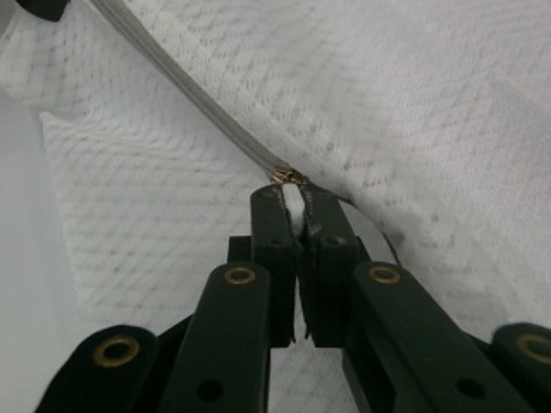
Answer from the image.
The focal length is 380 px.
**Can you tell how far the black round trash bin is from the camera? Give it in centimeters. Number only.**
not in this picture

